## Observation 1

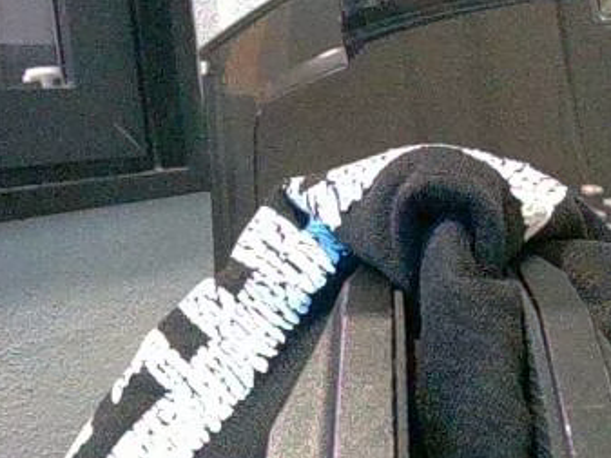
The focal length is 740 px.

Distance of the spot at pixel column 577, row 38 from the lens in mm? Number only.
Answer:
333
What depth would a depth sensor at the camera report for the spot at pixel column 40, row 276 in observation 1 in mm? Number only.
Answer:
607
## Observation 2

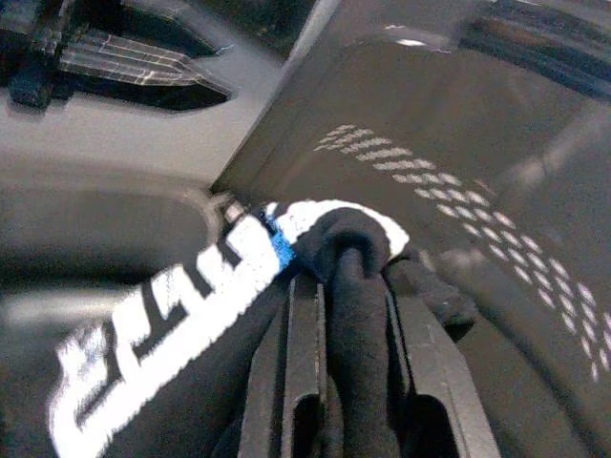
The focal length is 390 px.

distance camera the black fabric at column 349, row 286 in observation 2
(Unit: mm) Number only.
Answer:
87
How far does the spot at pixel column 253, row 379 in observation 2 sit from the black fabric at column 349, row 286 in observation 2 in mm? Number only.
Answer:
29
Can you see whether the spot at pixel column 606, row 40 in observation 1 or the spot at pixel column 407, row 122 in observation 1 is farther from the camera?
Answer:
spot at pixel column 407, row 122 in observation 1
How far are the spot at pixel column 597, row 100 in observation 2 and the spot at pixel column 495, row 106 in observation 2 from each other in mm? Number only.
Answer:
62
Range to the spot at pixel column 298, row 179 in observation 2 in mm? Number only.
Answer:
396
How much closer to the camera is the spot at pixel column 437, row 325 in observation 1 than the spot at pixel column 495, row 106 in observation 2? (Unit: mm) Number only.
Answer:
204
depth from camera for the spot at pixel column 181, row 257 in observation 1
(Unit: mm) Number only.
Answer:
699
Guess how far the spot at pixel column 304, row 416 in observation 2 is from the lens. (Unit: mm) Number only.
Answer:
69
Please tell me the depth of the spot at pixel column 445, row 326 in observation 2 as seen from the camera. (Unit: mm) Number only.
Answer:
102
